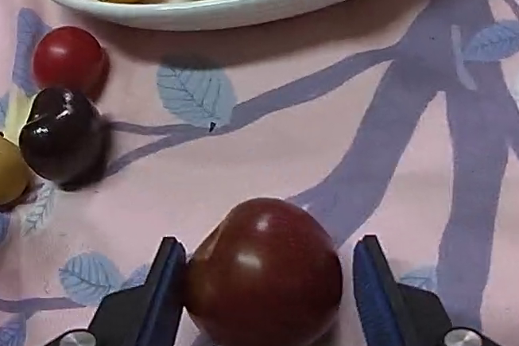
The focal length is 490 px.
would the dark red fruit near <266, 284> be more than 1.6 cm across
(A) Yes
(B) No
(A)
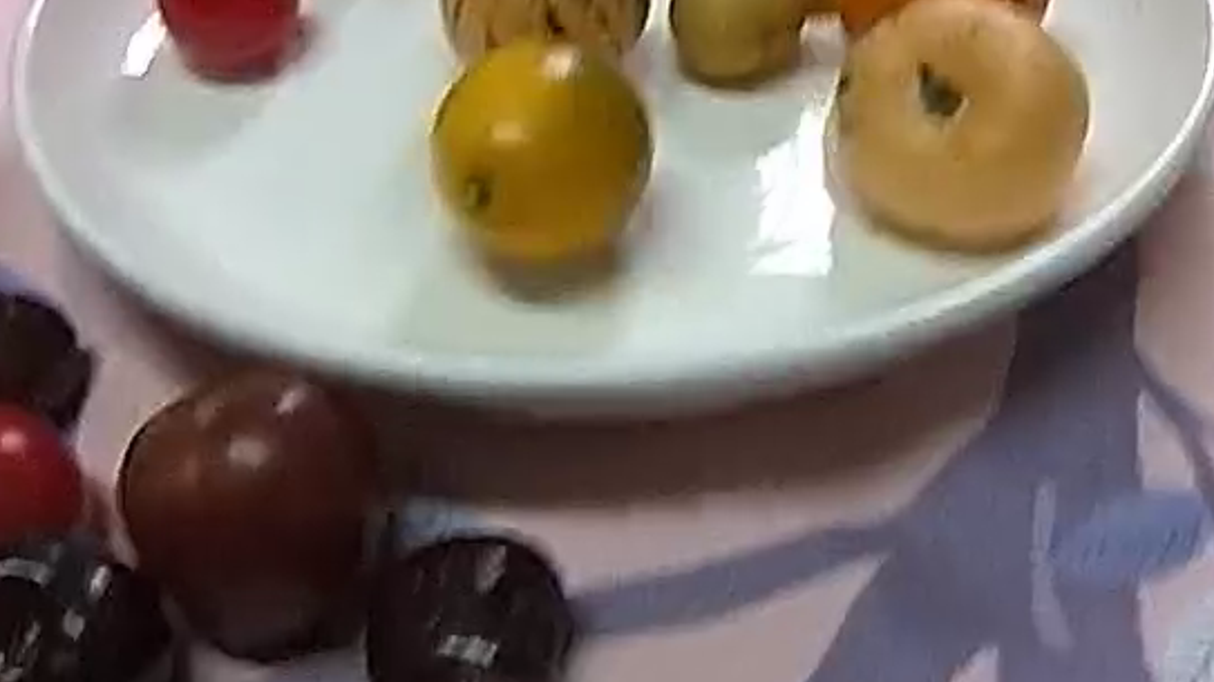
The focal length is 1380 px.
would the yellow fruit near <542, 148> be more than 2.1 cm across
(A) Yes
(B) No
(A)
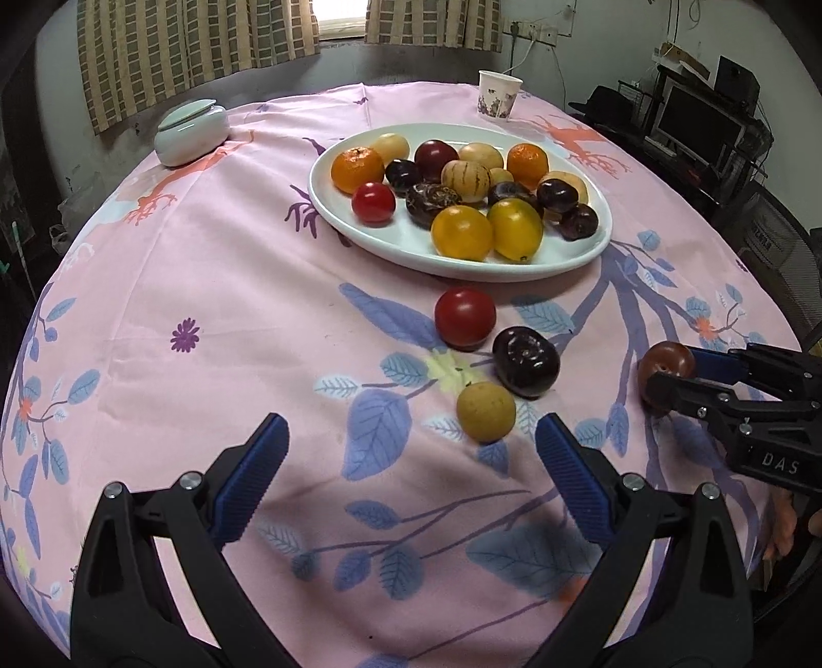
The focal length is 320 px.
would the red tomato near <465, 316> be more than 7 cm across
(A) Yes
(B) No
(B)
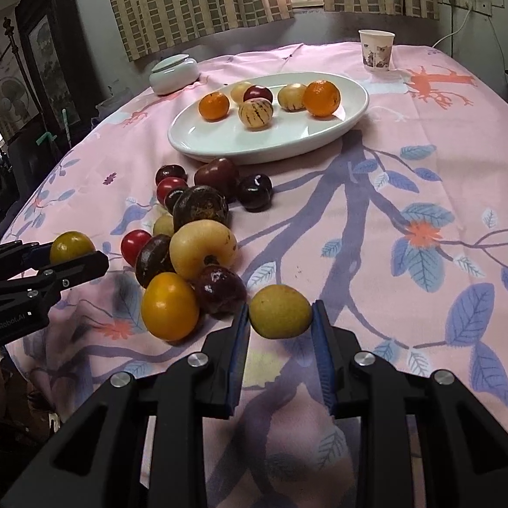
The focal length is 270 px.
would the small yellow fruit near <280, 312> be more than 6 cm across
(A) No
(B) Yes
(A)
